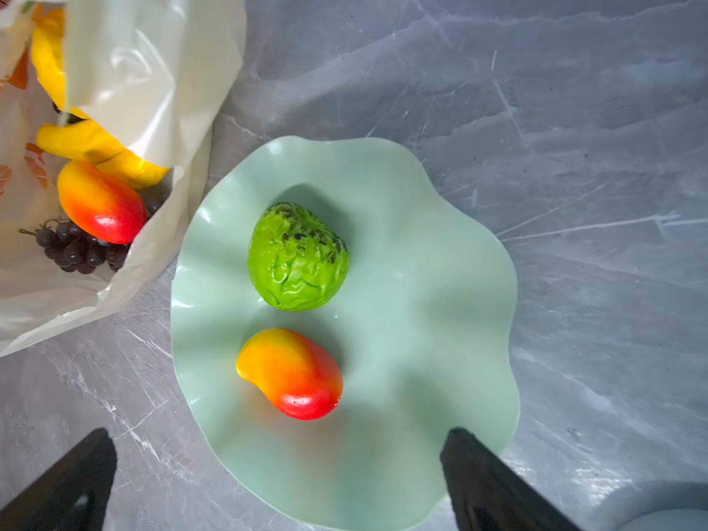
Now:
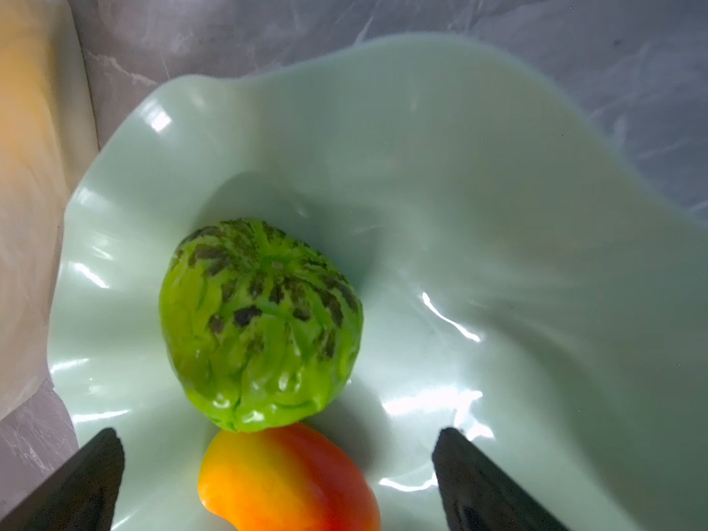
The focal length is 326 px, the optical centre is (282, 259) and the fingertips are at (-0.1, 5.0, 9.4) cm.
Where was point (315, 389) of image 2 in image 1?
[323, 280]
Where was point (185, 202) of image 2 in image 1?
[272, 191]
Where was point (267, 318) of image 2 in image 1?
[308, 239]
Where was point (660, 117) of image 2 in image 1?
[489, 191]
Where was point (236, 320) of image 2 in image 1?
[295, 236]
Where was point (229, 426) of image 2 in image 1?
[275, 298]
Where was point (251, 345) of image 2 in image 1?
[299, 247]
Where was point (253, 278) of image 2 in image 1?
[303, 225]
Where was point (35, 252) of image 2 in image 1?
[179, 205]
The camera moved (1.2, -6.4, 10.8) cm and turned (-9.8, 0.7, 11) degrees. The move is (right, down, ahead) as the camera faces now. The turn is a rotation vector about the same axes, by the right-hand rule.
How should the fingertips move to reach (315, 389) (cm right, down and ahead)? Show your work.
In image 1: (323, 280)
Lens distortion: small
Without the rotation = (323, 280) rotated by (9.8, -0.7, -11) degrees = (317, 217)
Disparity in y = 217 - 389 = -172 px
Pixels from centre = 217 - 259 = -42 px
Depth = (focal length * move down - pixels from centre * move ahead) / disparity = (326 * (-6.4) - (-42) * 10.8) / (-172) = (-2086.4 - (-453.6)) / (-172) = -1632.8 / (-172) = 9.5 cm
Right of the camera: about 1.0 cm
Down from the camera: about 3.6 cm
Offset = (right, down, depth) - fingertips = (1.0, 3.6, 9.5) - (-0.1, 5.0, 9.4) = (1.1, -1.4, 0.1) cm
Between the fingers? maybe
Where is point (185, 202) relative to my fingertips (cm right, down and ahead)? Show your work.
In image 1: (272, 191)
Lens distortion: small
Without the rotation = (272, 191) rotated by (9.8, -0.7, -11) degrees = (248, 134)
Disparity in y = 134 - 202 = -68 px
Pixels from centre = 134 - 259 = -125 px
Depth = (focal length * move down - pixels from centre * move ahead) / disparity = (326 * (-6.4) - (-125) * 10.8) / (-68) = (-2086.4 - (-1350)) / (-68) = -736.4 / (-68) = 10.8 cm
Right of the camera = (x - centre x) * depth / focal length = (185 - 282) * 10.8 / 326 = -3.2 cm
Down from the camera = (y - centre y) * depth / focal length = (202 - 259) * 10.8 / 326 = -1.9 cm
Offset = (right, down, depth) - fingertips = (-3.2, -1.9, 10.8) - (-0.1, 5.0, 9.4) = (-3.1, -6.9, 1.4) cm
Between the fingers? no
